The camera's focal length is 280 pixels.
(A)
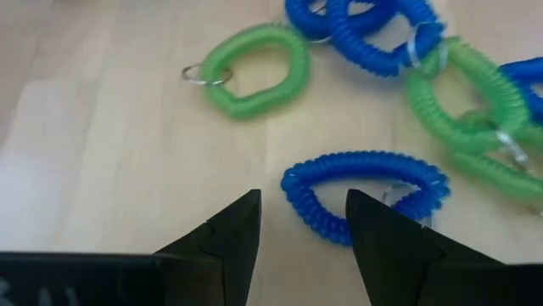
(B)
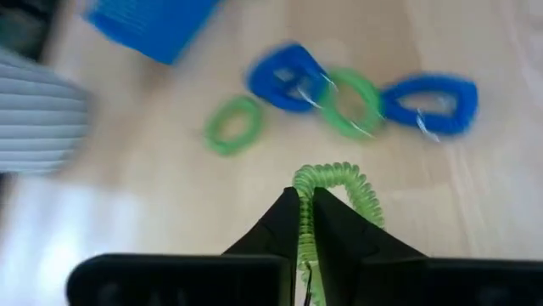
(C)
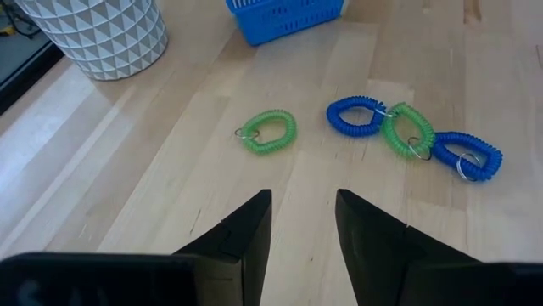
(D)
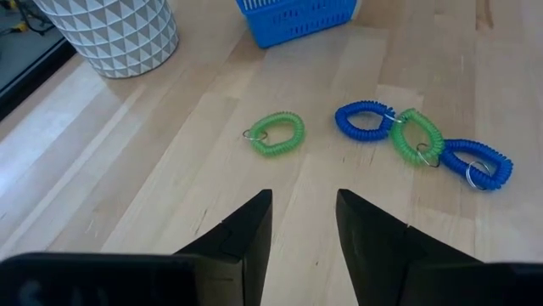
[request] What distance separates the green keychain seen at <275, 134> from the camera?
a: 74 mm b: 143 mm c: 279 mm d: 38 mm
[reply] c
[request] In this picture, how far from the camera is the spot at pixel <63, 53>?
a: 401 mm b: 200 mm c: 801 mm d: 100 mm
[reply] a
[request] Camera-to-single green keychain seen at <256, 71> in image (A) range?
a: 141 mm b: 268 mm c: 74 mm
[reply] a
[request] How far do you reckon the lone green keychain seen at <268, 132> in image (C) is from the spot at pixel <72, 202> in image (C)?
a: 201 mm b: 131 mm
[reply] a
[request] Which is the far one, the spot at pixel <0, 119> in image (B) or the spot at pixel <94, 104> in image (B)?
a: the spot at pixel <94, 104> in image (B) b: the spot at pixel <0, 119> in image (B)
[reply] a
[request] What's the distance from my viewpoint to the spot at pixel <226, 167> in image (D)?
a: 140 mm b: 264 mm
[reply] b
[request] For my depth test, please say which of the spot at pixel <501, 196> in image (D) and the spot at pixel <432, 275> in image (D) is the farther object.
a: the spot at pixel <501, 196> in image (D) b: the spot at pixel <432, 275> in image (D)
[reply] a
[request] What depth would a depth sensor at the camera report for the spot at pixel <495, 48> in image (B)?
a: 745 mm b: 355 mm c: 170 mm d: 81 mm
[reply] c
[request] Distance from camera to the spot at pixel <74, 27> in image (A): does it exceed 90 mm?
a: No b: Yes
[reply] b
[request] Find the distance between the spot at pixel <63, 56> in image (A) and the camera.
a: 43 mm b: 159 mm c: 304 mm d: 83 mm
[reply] b
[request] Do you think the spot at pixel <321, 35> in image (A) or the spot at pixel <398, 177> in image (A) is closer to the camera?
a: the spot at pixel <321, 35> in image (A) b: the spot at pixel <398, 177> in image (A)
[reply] b
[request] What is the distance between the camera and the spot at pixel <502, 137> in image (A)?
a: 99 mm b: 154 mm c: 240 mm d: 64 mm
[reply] a
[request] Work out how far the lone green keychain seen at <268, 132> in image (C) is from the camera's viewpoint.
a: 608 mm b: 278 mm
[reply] b
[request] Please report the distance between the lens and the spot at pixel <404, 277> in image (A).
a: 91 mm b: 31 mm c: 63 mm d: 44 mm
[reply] c
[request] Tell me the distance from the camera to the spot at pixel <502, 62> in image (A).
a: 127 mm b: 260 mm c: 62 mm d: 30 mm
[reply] a
